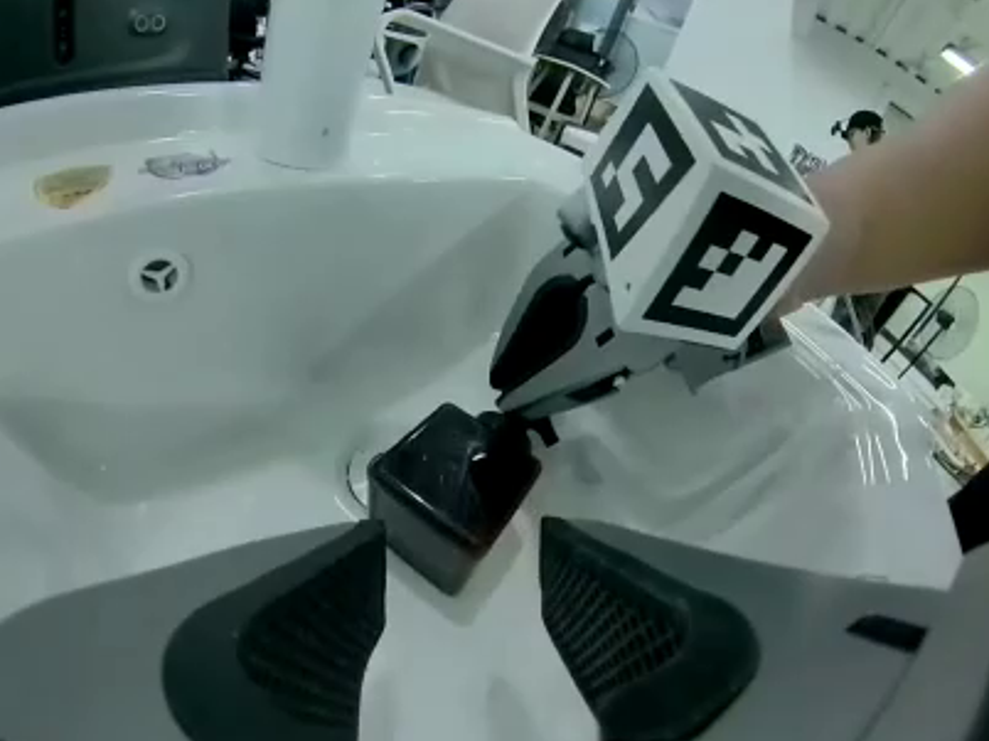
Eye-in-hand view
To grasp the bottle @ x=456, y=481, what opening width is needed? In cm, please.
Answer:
7.2 cm
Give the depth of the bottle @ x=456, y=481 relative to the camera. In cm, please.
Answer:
18.8 cm
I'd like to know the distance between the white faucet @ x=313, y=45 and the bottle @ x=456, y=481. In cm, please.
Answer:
22.6 cm
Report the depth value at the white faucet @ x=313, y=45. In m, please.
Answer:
0.140 m
